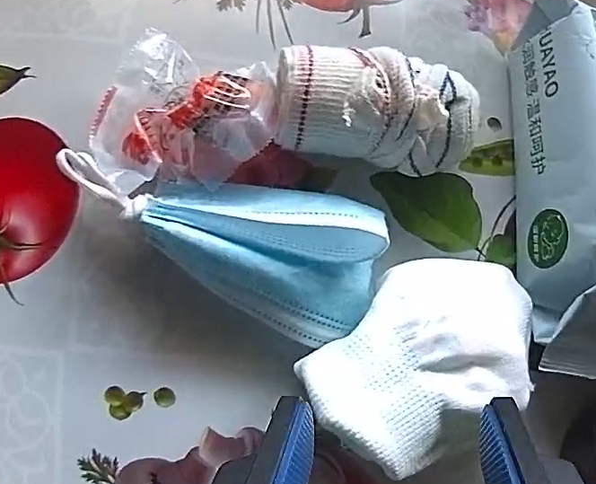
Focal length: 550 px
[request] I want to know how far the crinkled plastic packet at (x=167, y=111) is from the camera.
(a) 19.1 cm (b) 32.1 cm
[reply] (a) 19.1 cm
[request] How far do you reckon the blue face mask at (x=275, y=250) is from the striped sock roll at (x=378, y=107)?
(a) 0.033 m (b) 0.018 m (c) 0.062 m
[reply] (c) 0.062 m
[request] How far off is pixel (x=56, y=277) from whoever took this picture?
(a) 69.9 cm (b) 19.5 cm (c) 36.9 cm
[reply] (b) 19.5 cm
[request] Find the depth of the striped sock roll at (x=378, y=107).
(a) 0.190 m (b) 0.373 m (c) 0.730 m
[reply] (a) 0.190 m
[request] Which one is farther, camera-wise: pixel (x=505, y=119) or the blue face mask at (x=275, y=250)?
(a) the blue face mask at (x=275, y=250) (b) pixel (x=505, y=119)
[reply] (b) pixel (x=505, y=119)
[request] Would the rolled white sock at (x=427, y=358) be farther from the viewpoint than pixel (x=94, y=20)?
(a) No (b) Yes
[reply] (a) No
